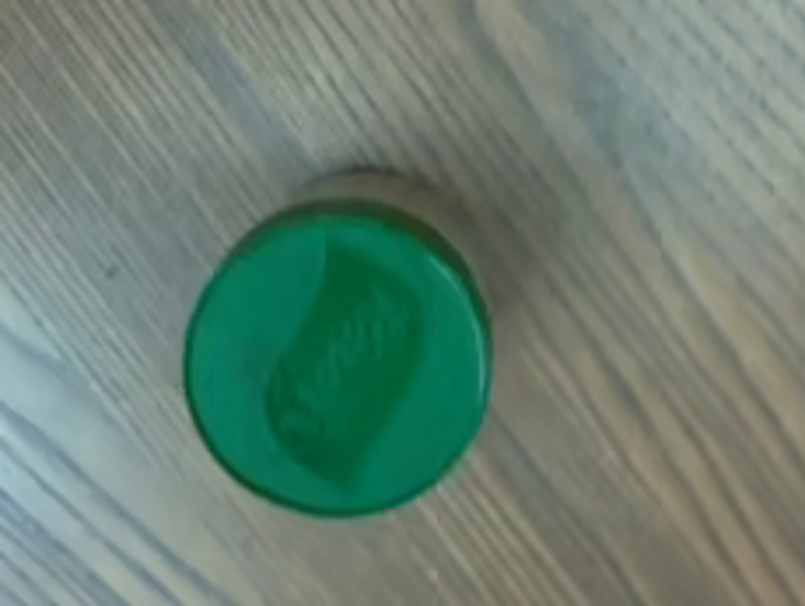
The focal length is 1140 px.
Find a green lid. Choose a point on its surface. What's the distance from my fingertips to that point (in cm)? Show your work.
Where the fingertips would meet: at (425, 598), depth ≈ 9.5 cm
Green lid: at (341, 331), depth ≈ 23.6 cm
Forward = object depth − fingertip depth = 23.6 − 9.5 = 14.1 cm
Right of the fingertips ≈ -1.8 cm
Down from the fingertips ≈ -0.4 cm
Distance = √(forward² + right² + down²) = √(14.1² + (-1.8)² + (-0.4)²) = 14.2 cm
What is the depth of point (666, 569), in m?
0.329
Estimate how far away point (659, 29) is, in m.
0.313
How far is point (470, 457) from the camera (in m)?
0.327
